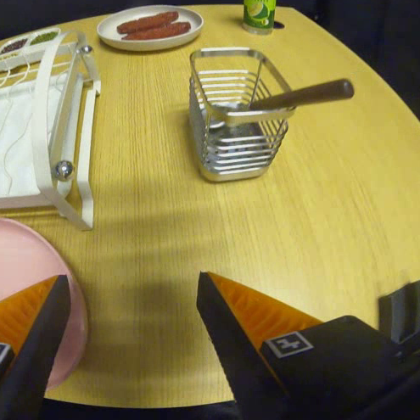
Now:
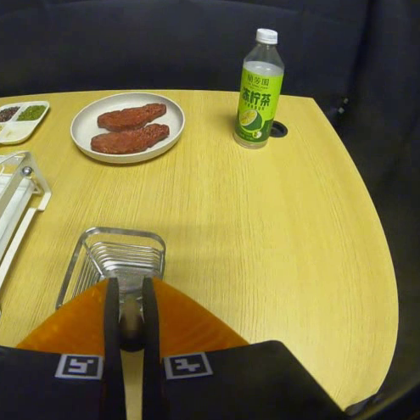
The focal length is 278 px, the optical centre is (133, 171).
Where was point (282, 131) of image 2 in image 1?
[280, 26]
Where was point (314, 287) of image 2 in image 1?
[362, 118]
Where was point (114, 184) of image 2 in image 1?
[158, 67]
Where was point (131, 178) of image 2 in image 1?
[172, 61]
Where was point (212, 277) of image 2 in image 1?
hidden
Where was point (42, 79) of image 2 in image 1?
[37, 18]
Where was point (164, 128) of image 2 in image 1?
[185, 24]
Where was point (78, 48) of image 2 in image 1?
out of view
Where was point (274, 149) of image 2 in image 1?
[280, 35]
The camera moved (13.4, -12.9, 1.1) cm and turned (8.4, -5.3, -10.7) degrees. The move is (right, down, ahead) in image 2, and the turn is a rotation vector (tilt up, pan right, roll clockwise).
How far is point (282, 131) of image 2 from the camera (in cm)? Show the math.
In image 1: (280, 26)
Lens distortion: too large to triangulate
Depth: about 43.2 cm
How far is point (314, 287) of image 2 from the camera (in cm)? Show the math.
In image 1: (362, 118)
Lens distortion: too large to triangulate
Depth: about 23.4 cm
